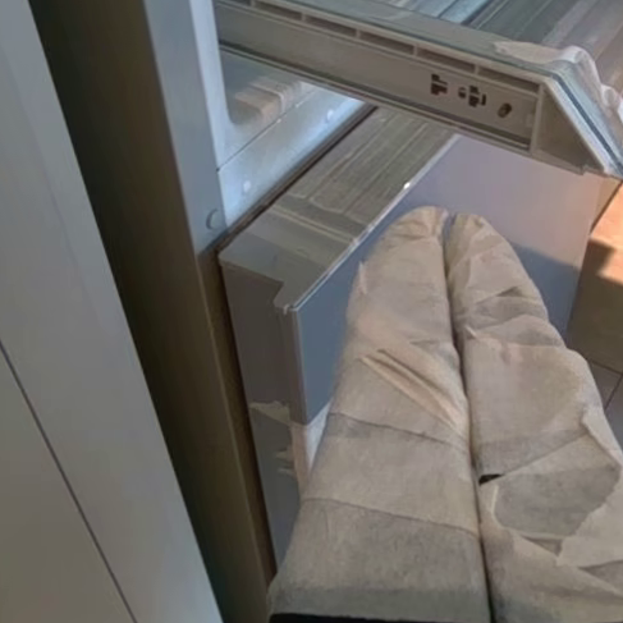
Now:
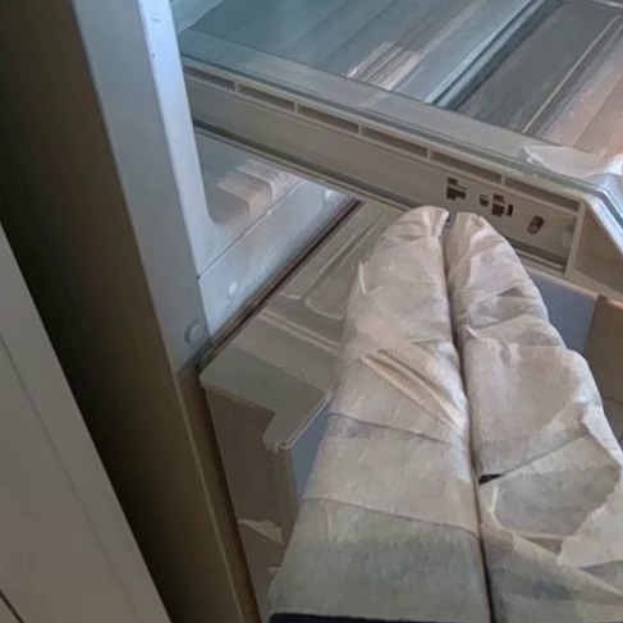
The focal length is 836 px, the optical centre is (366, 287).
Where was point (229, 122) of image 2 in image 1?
[248, 38]
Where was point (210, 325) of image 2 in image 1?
[227, 215]
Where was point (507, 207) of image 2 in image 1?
[481, 98]
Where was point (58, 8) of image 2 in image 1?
out of view
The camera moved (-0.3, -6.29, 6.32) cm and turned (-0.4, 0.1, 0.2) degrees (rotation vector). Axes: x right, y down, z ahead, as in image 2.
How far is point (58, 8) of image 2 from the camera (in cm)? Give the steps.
Same point in image 1: out of view, so can't triangulate
Depth by eye ≈ 24.0 cm
